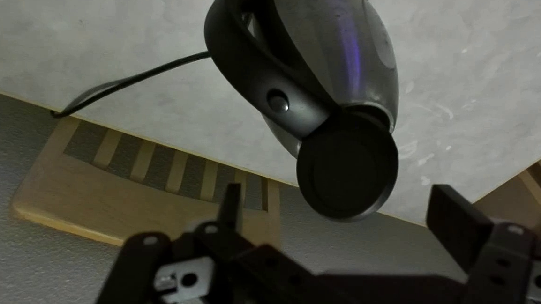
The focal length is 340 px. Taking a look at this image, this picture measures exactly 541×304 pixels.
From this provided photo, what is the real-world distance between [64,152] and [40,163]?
0.132ft

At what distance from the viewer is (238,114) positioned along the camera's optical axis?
1.854 feet

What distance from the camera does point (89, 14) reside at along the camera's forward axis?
17.11 inches

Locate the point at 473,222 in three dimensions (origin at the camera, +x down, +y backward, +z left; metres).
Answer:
(0.026, -0.126, -0.075)

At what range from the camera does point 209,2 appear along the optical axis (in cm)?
43.5

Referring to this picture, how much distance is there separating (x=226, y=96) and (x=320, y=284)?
0.478 m

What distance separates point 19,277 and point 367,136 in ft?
1.712

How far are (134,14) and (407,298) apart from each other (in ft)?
1.508

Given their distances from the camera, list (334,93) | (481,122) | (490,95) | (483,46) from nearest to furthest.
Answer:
(334,93) < (483,46) < (490,95) < (481,122)

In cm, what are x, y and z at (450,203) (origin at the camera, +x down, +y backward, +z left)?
(2.1, -14.0, -7.4)

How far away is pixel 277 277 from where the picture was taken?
8.5 centimetres

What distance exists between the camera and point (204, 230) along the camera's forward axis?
0.114 metres

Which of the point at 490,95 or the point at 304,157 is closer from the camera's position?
the point at 304,157

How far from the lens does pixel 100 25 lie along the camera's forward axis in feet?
1.463

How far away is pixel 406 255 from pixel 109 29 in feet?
2.800

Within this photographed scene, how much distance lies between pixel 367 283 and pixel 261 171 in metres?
0.581

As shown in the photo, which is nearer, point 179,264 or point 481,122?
point 179,264

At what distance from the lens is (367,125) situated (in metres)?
0.265

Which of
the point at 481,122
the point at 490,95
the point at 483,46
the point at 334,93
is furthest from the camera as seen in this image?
the point at 481,122

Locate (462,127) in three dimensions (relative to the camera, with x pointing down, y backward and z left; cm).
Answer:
(-4.5, -62.8, -35.2)

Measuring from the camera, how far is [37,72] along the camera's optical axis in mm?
486

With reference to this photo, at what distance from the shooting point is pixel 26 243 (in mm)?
512

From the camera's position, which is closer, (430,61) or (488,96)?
(430,61)
